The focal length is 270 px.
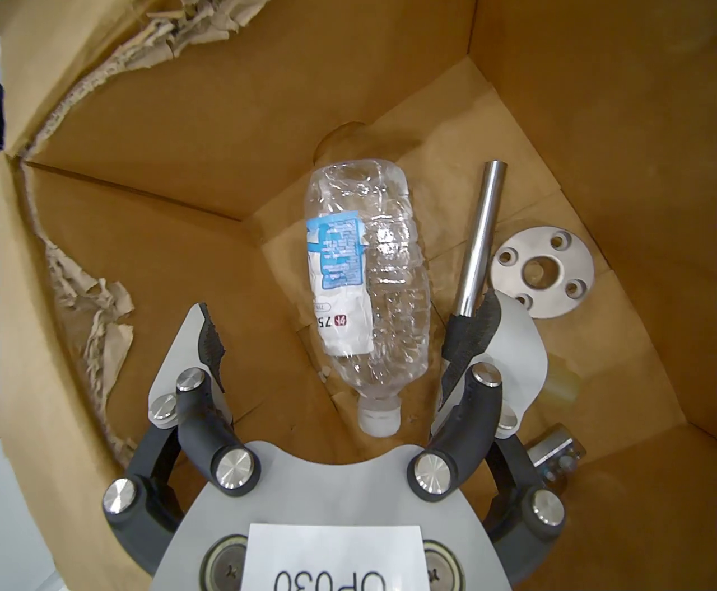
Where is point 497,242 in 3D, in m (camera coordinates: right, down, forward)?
(0.112, -0.036, 0.187)

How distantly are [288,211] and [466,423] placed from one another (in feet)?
0.72

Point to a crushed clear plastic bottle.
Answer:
(367, 275)

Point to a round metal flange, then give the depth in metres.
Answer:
[543,272], 0.178 metres

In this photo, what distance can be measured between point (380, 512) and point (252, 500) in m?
0.03

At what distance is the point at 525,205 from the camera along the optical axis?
182mm

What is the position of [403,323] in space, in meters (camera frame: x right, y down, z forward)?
(0.041, 0.021, 0.178)

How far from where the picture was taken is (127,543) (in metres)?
0.07

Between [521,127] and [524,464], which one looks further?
[521,127]

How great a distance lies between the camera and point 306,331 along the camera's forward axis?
24.9 cm

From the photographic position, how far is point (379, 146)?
208mm

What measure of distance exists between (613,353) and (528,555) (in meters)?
0.17

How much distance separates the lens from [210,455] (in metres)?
0.07

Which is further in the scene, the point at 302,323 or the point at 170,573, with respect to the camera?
the point at 302,323

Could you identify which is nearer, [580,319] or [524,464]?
[524,464]

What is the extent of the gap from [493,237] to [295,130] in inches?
6.17

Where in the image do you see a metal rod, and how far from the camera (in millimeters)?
(481,232), 179 millimeters

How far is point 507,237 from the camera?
0.18 metres

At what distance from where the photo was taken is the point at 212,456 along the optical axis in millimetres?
71

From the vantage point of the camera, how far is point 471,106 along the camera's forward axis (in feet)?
0.61
